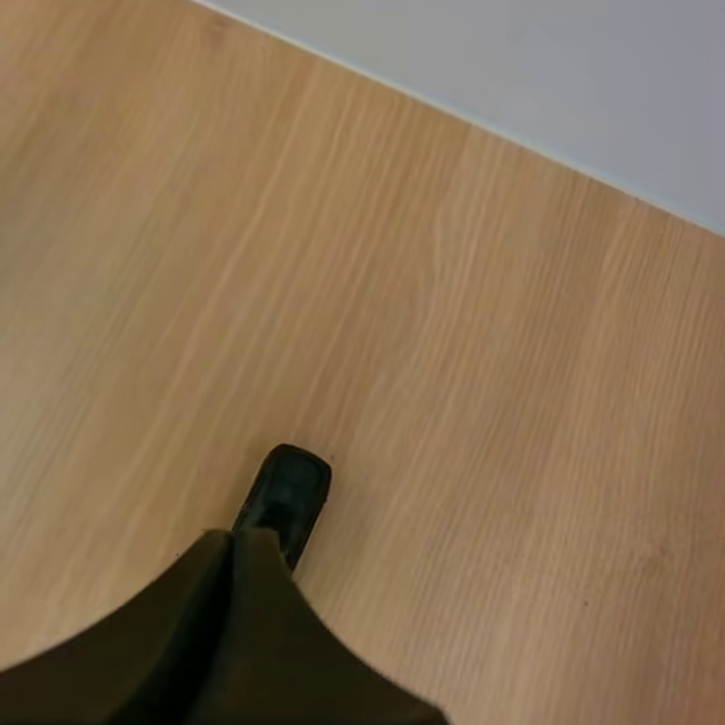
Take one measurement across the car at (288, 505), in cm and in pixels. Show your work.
Actual size ~ 3.4 cm
Opposite edges: (252, 488), (316, 518)
Size in the image = sqrt((316 - 252)**2 + (518 - 488)**2) = 71 px
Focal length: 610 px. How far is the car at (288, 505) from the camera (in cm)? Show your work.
Distance = focal length * actual size / size in the image = 610 * 3.4 / 71 = 29.2 cm
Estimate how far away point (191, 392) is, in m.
0.319
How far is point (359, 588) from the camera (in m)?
0.301
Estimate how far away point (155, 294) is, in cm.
33.4
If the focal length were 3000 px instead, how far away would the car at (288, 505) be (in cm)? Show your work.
Distance = focal length * actual size / size in the image = 3000 * 3.4 / 71 = 143.7 cm
